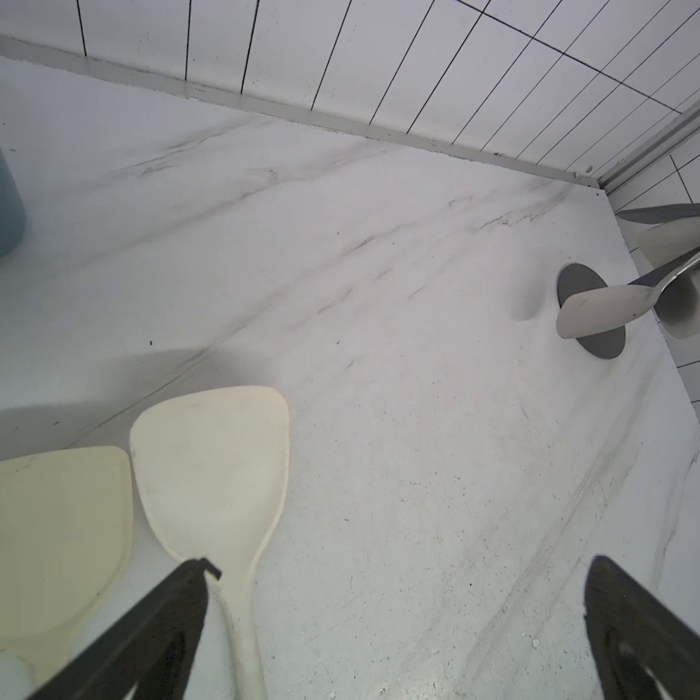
the white spatula at pixel (211, 443) horizontal offset from tool tip: Left: 4 in
fingertip plane to the white spatula at pixel (211, 443): 5 in
